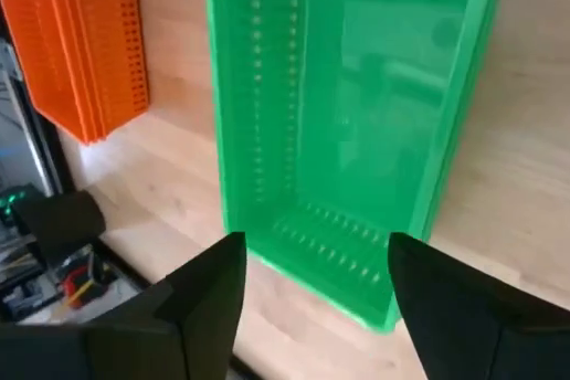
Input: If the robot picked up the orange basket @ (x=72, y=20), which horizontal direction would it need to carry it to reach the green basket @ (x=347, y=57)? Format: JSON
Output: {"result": "right"}
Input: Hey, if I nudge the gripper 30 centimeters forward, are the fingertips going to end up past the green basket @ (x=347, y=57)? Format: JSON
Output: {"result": true}
